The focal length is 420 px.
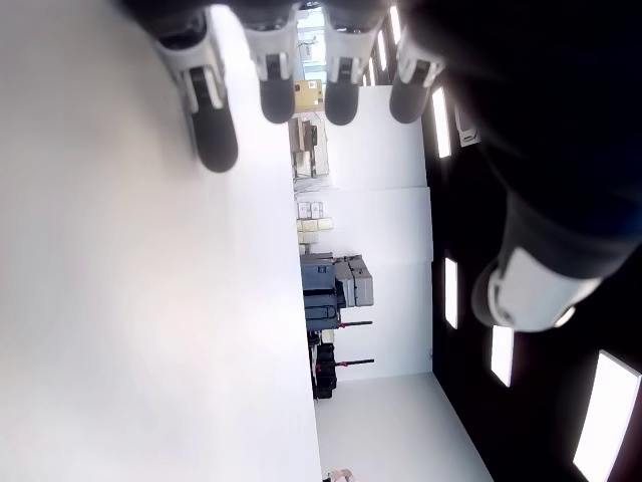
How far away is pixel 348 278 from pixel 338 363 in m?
1.38

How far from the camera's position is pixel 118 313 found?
0.08 meters

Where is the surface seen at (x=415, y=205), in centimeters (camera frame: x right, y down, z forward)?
(102.7, -46.6, 439.3)

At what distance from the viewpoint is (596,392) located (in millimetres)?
1931

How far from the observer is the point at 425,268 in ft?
14.77

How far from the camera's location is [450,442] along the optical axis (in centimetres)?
345.7

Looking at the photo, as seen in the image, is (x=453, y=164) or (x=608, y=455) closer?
(x=608, y=455)

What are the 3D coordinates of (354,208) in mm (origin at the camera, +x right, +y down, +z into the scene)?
(375, -435, 4492)

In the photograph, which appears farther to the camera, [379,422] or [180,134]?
[379,422]

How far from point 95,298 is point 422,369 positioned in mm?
5120

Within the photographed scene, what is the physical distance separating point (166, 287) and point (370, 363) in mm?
4960

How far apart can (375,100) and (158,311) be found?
4.50 meters

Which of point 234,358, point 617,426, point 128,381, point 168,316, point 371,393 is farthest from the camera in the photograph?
point 371,393

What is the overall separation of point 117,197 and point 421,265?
457.2 cm

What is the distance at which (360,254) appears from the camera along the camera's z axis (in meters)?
4.58

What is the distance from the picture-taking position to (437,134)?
4.13 metres

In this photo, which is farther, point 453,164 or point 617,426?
point 453,164

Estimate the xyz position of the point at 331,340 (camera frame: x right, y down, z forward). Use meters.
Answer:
(0.138, 1.061, 4.777)

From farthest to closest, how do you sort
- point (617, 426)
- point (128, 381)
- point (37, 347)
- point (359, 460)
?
point (359, 460) > point (617, 426) > point (128, 381) > point (37, 347)

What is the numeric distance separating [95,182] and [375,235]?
449.7 cm

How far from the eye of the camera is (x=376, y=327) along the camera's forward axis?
4723 millimetres

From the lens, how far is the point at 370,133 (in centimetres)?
427.3

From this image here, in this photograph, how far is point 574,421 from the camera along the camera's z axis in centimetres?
204.2
